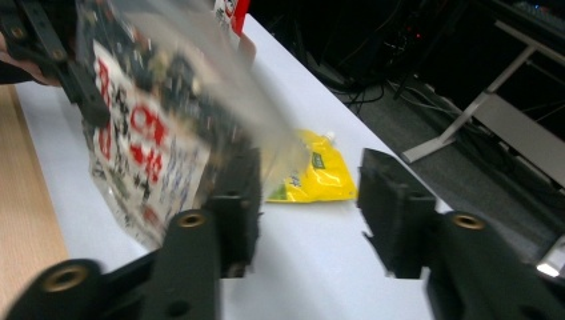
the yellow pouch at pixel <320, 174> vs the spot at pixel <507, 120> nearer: the yellow pouch at pixel <320, 174>
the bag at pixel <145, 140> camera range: 17.1cm
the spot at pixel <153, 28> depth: 14.7cm
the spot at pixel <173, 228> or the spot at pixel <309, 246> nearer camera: the spot at pixel <173, 228>
